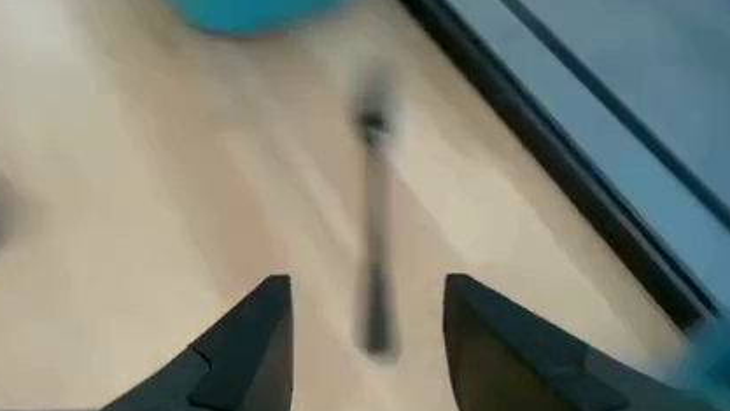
is the camera less than 600 millimetres away from point x=74, y=214
Reply YES or NO.
YES.
What depth would a depth sensor at the camera report for point x=625, y=63 in mm? No need to be exact. Spell it out.
Two thousand three millimetres.
Which is farther from the spot the photo was taken from, point x=188, y=107 or point x=673, y=112?
Point x=673, y=112.
Estimate how far from the lens the dark fork at pixel x=375, y=231 is. In mm, please. No need to be exact. Spell it out.
Three hundred forty-nine millimetres.
Which lies at the greater depth: point x=174, y=392 or point x=650, y=133?
Point x=650, y=133.
